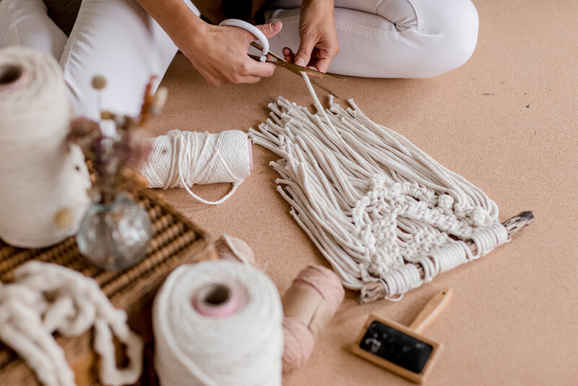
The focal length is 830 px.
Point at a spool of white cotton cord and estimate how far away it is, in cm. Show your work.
Pixel: (199, 160)
Edge pixels: (142, 168), (252, 156)
Size in the image = sqrt((252 - 142)^2 + (168 - 156)^2) = 111 px
Real size: about 15.2 cm
Depth = focal length * real size / size in the image = 830 * 15.2 / 111 = 113.7 cm
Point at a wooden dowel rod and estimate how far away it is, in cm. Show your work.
Pixel: (381, 289)
Edge pixels: (357, 299), (532, 215)
Size in the image = sqrt((532 - 357)^2 + (299 - 215)^2) = 194 px
Real size: about 24.1 cm
Depth = focal length * real size / size in the image = 830 * 24.1 / 194 = 103.1 cm
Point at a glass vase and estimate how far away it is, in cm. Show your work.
Pixel: (115, 233)
Edge pixels: (81, 252), (148, 215)
Size in the image = sqrt((148 - 81)^2 + (252 - 215)^2) = 77 px
Real size: about 7.9 cm
Depth = focal length * real size / size in the image = 830 * 7.9 / 77 = 85.2 cm
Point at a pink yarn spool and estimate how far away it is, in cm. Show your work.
Pixel: (308, 312)
Edge pixels: (285, 373), (324, 267)
Size in the image = sqrt((324 - 285)^2 + (373 - 267)^2) = 113 px
Real size: about 13.3 cm
Depth = focal length * real size / size in the image = 830 * 13.3 / 113 = 97.7 cm
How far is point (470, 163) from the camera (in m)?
1.222
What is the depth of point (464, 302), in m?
1.050
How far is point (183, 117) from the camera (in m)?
1.288
